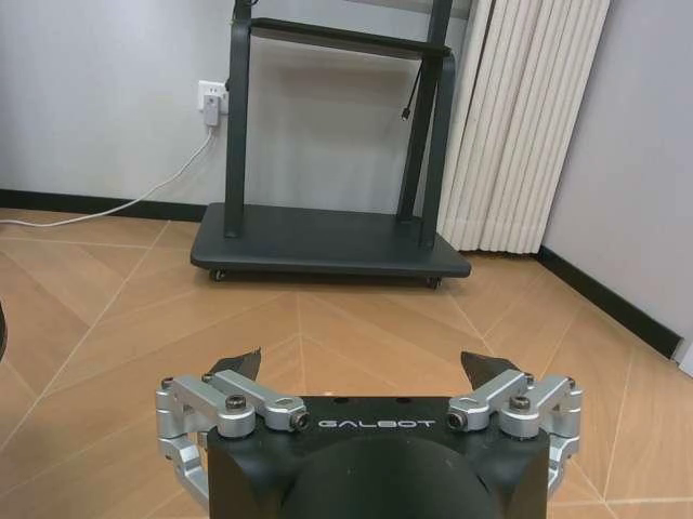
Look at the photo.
please estimate depth for pixel [96, 214]
Use metres. Reply in plain English. -> From the look of it, pixel [96, 214] is 1.32 m from the camera.
If I'm looking through this camera, how far away is pixel [164, 240] (metres)? Reply in plain English. -> The camera is separated from pixel [164, 240] by 1.22 m.
From the camera, how far is pixel [639, 23] (metres)? Reply in plain English. -> From the look of it, pixel [639, 23] is 1.09 m from the camera.
I need to know which is nearer the camera, pixel [326, 310] or pixel [566, 144]. Reply in plain English. -> Between pixel [326, 310] and pixel [566, 144], the one closer to the camera is pixel [326, 310].
I'm wondering how far pixel [96, 214] is from pixel [605, 180]. Use metres. Reply in plain English. -> Between pixel [605, 180] and pixel [96, 214], the distance is 1.52 m.
Would you say pixel [605, 180] sits under 0.64 m away from the camera? -> no
